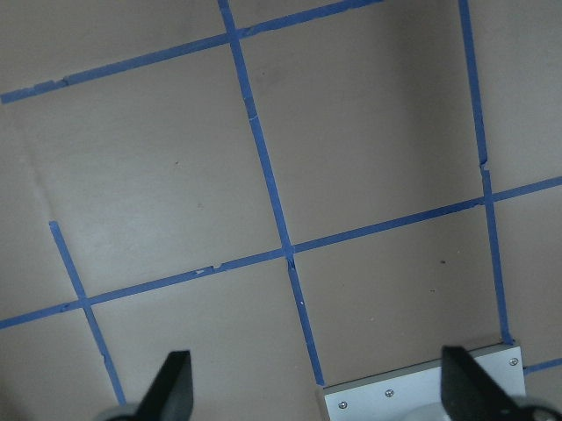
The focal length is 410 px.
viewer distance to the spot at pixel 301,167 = 45.2 cm
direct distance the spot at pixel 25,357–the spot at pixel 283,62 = 46.3 cm
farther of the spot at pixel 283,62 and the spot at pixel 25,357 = The spot at pixel 25,357
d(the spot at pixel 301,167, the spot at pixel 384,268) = 15.7 cm
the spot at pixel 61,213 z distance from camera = 45.3 cm
